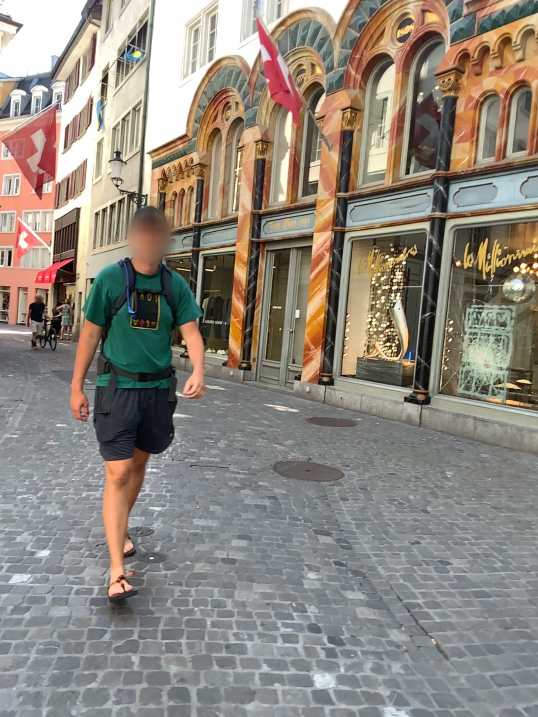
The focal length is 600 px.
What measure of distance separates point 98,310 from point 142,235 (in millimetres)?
453

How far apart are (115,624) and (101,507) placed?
1.20 meters

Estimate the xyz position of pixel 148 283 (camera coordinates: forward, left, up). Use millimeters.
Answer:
(3066, 625, 378)

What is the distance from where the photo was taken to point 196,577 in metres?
3.11

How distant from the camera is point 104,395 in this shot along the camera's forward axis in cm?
302

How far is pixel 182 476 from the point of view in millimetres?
4980

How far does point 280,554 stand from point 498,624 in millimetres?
1241

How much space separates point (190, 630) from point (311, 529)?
5.29ft

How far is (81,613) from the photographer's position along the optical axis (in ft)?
8.68

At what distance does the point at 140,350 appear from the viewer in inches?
121

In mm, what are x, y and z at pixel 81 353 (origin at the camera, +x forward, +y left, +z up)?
(3109, 984, 18)

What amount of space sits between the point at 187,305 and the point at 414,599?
1.96 metres

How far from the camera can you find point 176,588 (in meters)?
2.95

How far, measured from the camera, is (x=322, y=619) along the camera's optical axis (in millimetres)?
2824

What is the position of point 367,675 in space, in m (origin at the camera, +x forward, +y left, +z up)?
(2.41, -0.39, -1.29)

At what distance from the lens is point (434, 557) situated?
12.3ft

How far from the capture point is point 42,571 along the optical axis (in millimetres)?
3045
